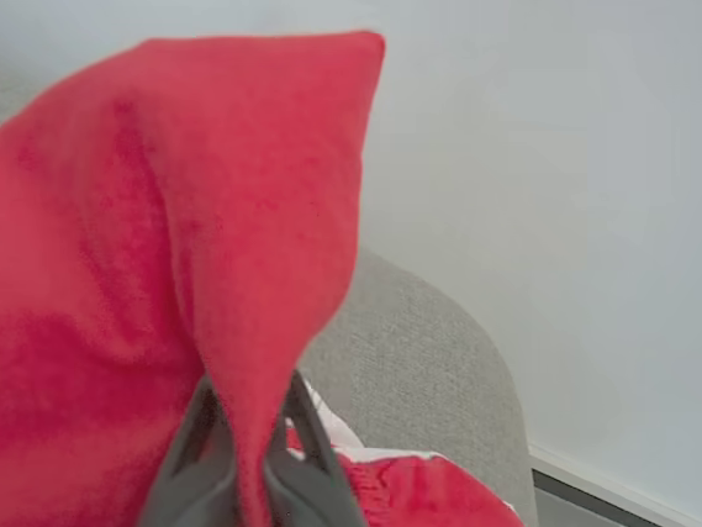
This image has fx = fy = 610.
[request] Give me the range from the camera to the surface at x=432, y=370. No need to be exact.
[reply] 32 centimeters.
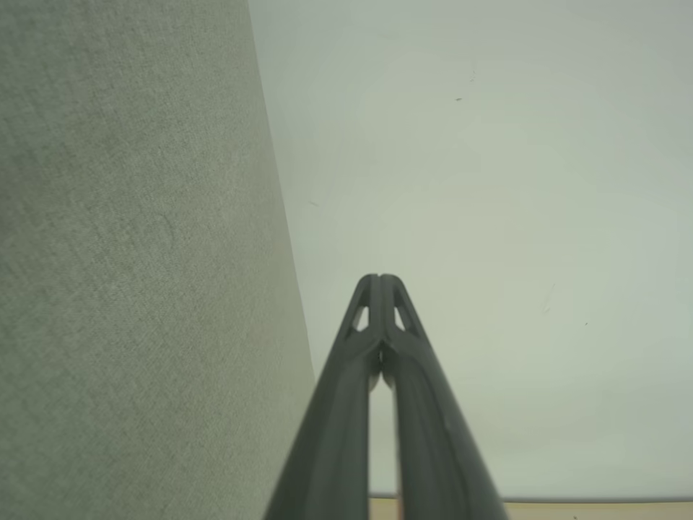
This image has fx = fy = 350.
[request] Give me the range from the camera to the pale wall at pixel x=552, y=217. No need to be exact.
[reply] 55 centimeters.
